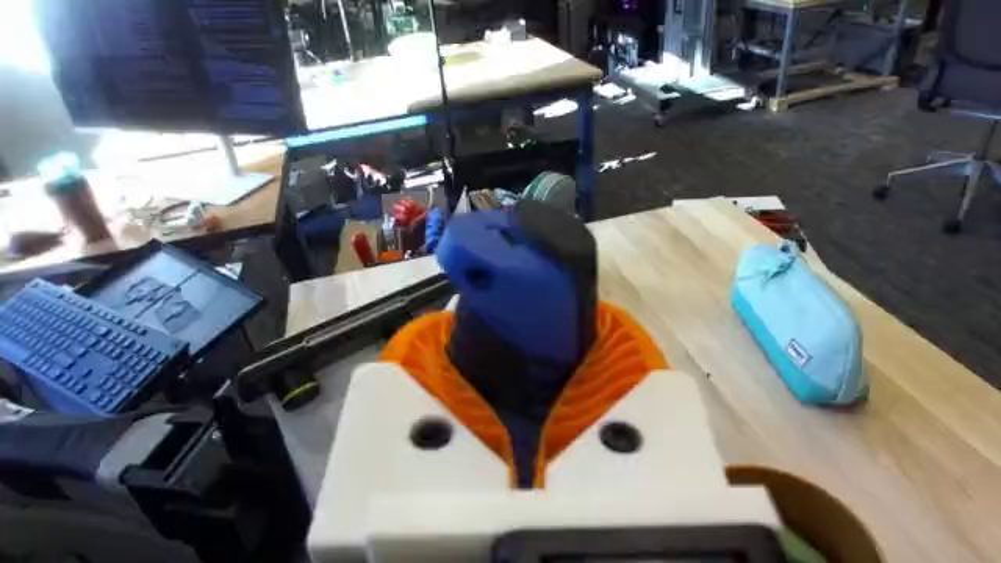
- the light blue pouch how wide
Options: 10.3 cm | 21.5 cm
- 10.3 cm
- At what distance from the camera does the light blue pouch appear?
Options: 17.6 cm | 33.6 cm | 63.9 cm | 9.3 cm
- 63.9 cm
